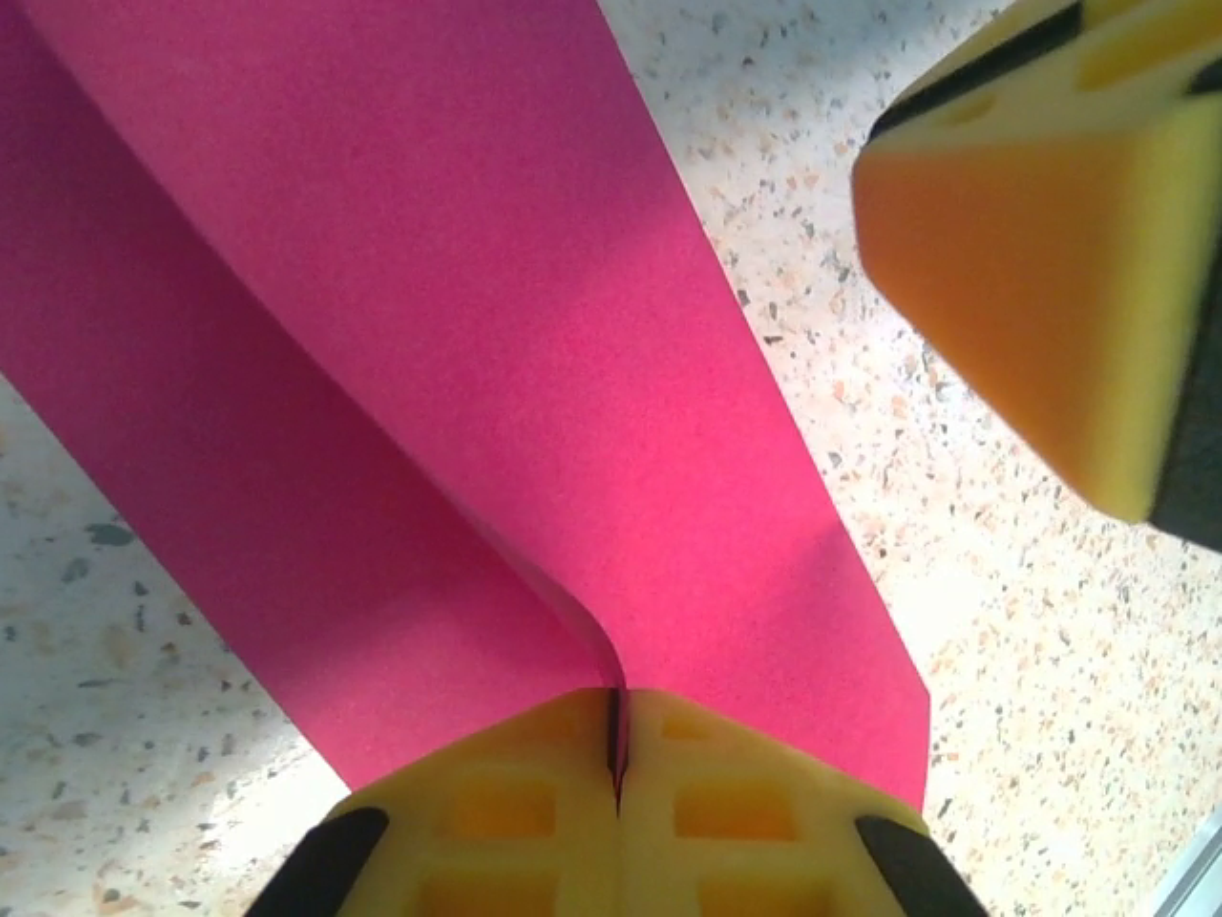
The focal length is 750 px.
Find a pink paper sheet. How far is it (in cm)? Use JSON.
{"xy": [440, 186], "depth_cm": 10.9}
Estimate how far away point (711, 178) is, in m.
0.129
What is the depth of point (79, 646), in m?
0.097
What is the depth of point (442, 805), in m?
0.066
